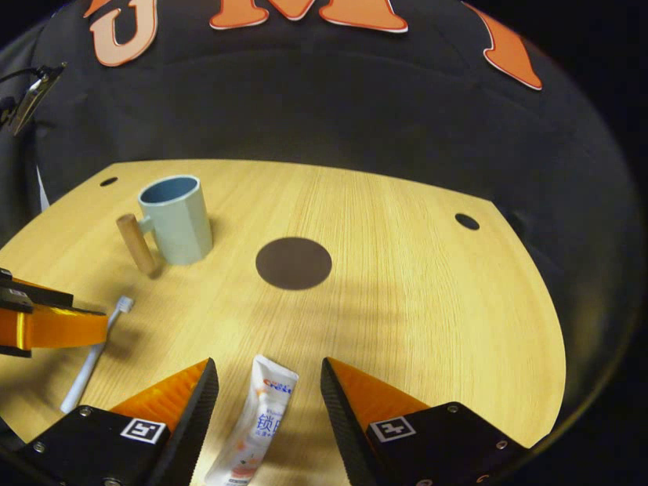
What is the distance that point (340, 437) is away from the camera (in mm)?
80

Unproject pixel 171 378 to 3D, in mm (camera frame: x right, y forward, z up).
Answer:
(-75, 96, -81)

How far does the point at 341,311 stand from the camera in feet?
0.79

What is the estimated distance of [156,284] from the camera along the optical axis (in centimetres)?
23.3

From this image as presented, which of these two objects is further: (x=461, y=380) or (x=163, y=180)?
(x=163, y=180)

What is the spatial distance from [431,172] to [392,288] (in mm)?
341

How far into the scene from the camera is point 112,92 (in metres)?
0.35

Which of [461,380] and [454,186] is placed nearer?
[461,380]

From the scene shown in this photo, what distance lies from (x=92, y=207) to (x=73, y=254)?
0.18m

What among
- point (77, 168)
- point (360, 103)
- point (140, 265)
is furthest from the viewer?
point (77, 168)

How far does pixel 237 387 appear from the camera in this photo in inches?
6.45

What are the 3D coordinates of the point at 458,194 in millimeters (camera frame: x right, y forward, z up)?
(308, 495, 125)

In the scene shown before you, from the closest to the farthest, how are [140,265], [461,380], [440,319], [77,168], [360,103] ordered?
[461,380] → [140,265] → [440,319] → [360,103] → [77,168]

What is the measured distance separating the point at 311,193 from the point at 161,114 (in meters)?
0.42

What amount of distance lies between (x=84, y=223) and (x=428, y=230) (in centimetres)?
60.2

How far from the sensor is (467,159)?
42.9cm

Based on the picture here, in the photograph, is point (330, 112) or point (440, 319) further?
point (330, 112)

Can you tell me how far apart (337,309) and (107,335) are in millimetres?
242

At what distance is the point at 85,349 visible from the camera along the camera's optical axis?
0.14 m

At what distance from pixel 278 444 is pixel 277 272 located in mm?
198

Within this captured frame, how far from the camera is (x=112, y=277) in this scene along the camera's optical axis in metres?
0.23

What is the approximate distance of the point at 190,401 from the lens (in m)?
0.08

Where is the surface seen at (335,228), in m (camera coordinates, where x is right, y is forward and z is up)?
(0.017, 0.347, 0.023)
